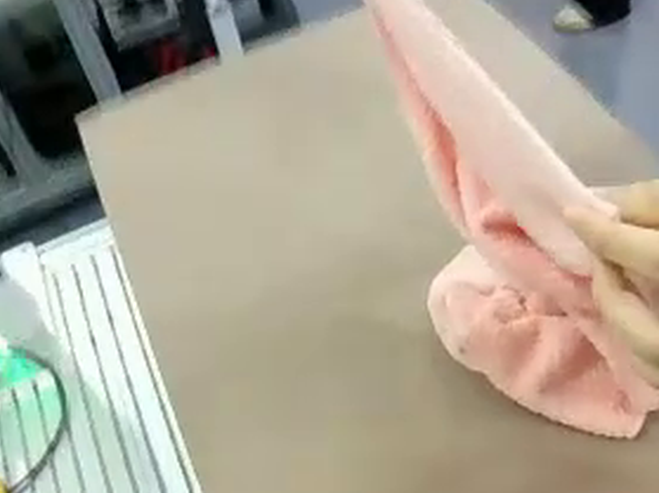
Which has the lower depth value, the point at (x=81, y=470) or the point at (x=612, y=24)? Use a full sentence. Looking at the point at (x=81, y=470) and the point at (x=612, y=24), what sits nearer the lens is the point at (x=81, y=470).
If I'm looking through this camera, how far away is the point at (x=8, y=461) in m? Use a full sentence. In this image, the depth of the point at (x=8, y=461) is roughly 0.97 meters.
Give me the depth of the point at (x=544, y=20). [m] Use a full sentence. The point at (x=544, y=20) has a depth from the camera of 2.61 meters.
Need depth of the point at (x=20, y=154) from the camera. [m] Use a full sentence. From the viewpoint of this photo, the point at (x=20, y=154) is 2.25 meters away.
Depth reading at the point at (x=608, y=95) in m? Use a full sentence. The distance from the camera to the point at (x=608, y=95) is 2.33 meters.
